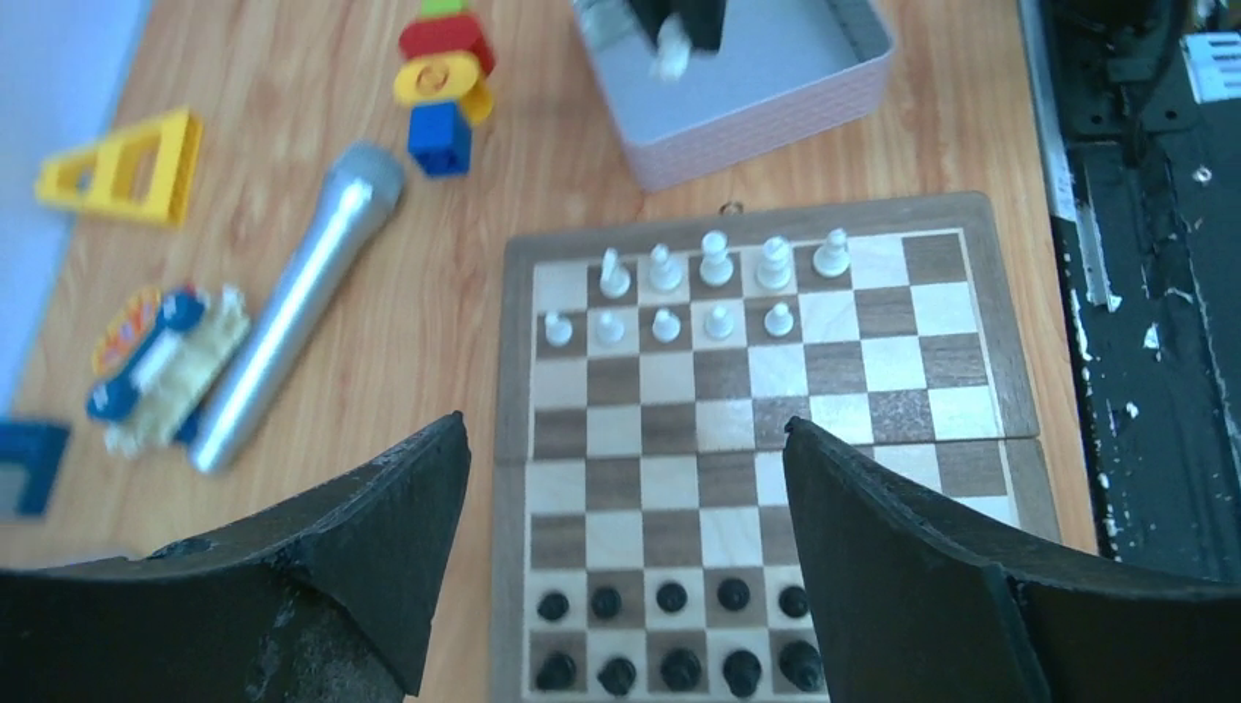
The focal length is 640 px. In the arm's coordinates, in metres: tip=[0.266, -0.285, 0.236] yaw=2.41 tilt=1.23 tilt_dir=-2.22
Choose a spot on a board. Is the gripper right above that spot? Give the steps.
Board: pixel (704, 423)
Going straight down, the gripper lands at: (703, 510)
Error right in the picture ≈ 0.002 m
Error up in the picture ≈ 0.046 m
Picture right, in the arm's axes = (cos(yaw), sin(yaw)) = (cos(2.41), sin(2.41)) = (-0.744, 0.668)
Picture up, in the arm's axes = (-sin(yaw), cos(yaw)) = (-0.668, -0.744)
Move = error right × picture right + error up × picture up = 0.002 × (-0.744, 0.668) + 0.046 × (-0.668, -0.744) = (-0.032, -0.033) m
Target = tip + move = (0.266, -0.285) + (-0.032, -0.033) = (0.234, -0.318) m
Distance to move = √((-0.032)² + (-0.033)²) = 0.046 m
Lined up (within 0.02 m)? 0.046 ≥ 0.02, so no
